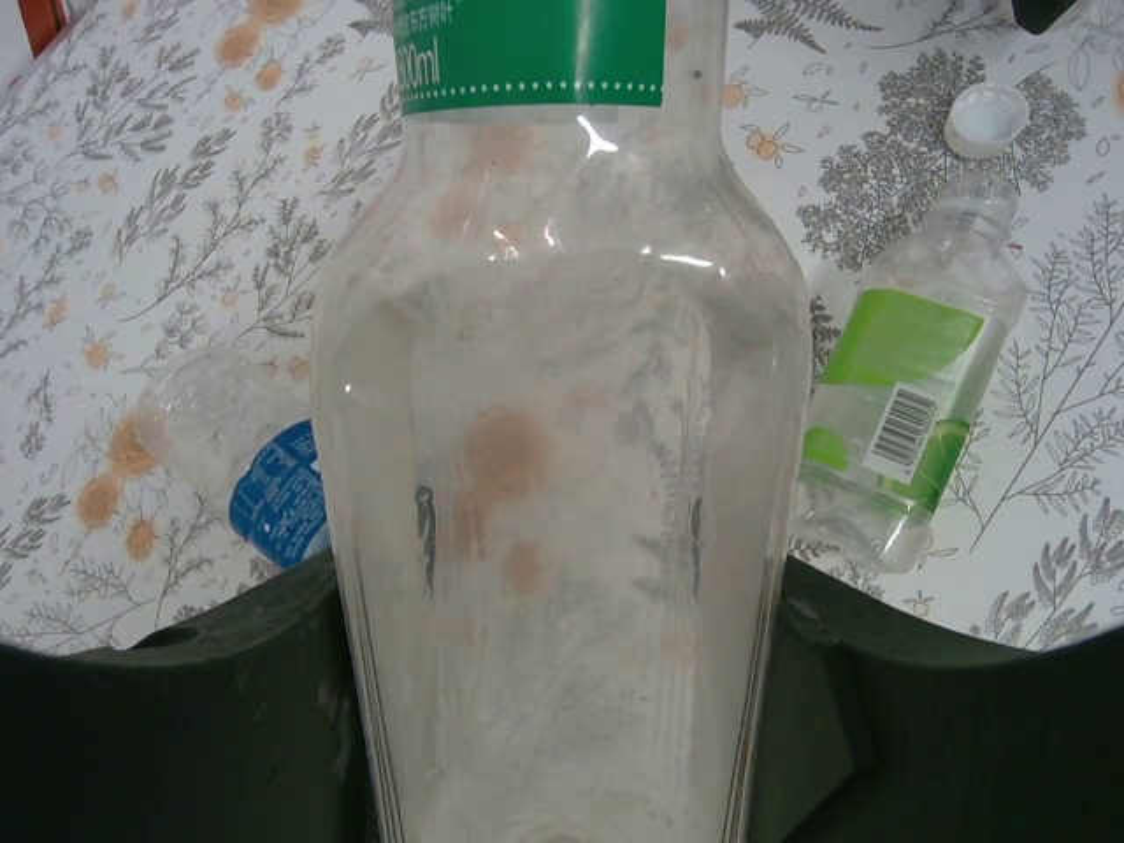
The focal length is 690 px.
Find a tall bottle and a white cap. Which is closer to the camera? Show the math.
Tall bottle: pixel (903, 385), depth ~ 24.6 cm
White cap: pixel (989, 115), depth ~ 30.6 cm
Compare the depths: 24.6 < 30.6
Closer: tall bottle
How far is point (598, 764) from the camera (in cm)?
8.6
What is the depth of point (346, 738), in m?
0.09
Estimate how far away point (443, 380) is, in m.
0.07
